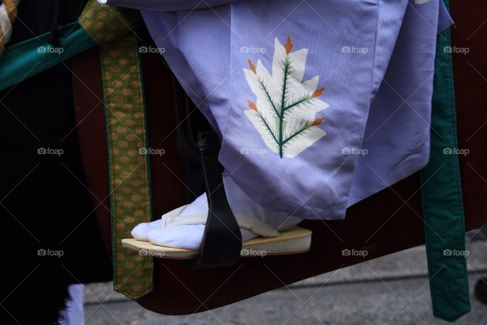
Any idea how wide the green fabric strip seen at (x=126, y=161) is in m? Around 0.05 meters.
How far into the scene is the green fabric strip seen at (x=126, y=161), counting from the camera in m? Around 1.29 meters.
